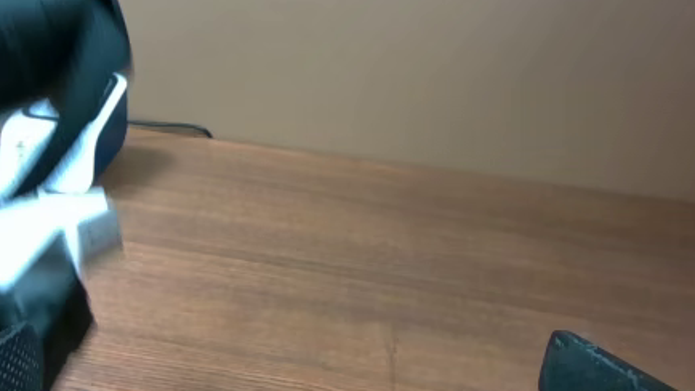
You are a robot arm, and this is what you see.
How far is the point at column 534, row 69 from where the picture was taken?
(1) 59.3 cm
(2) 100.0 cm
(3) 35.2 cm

(1)

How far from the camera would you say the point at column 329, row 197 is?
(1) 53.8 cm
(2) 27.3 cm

(1)

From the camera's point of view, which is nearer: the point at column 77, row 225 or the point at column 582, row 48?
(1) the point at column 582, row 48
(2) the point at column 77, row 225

(2)

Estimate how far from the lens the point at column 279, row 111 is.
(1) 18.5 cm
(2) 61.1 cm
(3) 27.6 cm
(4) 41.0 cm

(2)

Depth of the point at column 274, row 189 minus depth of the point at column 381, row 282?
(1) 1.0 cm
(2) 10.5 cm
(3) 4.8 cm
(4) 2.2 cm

(2)

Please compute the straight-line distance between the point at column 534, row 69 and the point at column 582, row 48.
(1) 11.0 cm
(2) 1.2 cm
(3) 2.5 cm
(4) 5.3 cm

(4)

